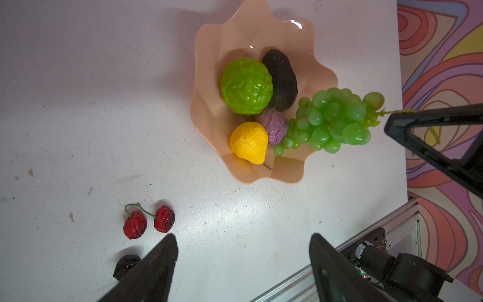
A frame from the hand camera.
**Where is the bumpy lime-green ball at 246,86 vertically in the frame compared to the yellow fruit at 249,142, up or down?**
up

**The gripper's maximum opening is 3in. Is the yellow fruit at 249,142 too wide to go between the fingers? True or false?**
false

